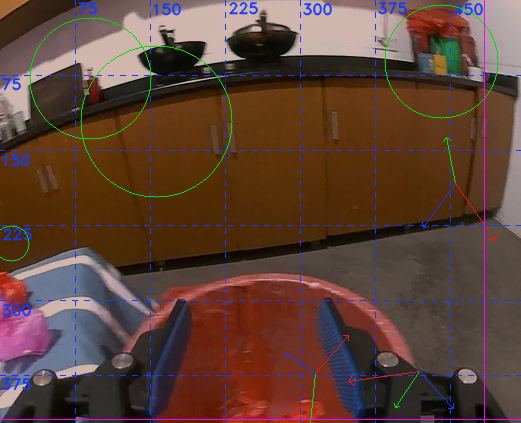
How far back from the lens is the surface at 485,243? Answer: ~1097 millimetres
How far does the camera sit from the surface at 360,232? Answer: ~1326 millimetres
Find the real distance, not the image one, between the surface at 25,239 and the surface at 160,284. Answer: ~751 millimetres
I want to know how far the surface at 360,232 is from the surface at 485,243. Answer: ~680 millimetres
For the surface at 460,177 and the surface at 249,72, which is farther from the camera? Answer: the surface at 460,177
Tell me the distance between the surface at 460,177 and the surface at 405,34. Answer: ~948 millimetres
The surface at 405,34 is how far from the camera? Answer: ~1334 millimetres
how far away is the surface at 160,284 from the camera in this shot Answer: ~1127 millimetres
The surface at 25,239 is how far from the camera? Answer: ~1038 millimetres
